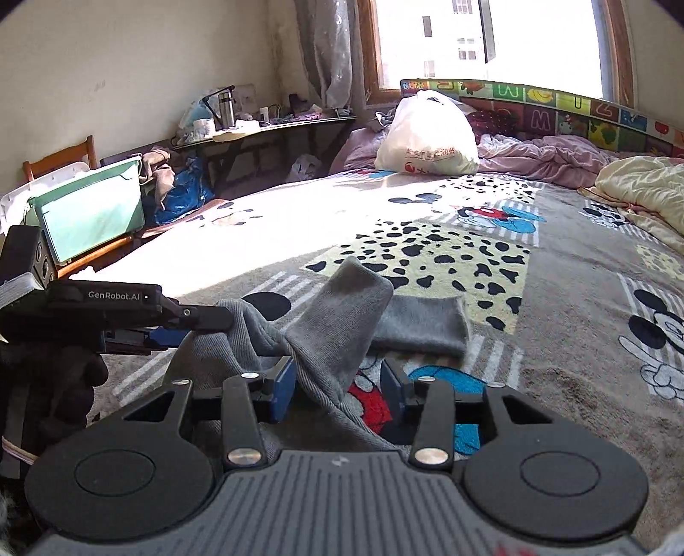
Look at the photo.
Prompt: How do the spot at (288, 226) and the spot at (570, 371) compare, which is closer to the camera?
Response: spot at (570, 371)

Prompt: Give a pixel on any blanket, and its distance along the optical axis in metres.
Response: (577, 300), 0.335 m

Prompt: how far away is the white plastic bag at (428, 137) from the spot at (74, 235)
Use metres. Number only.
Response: 1.311

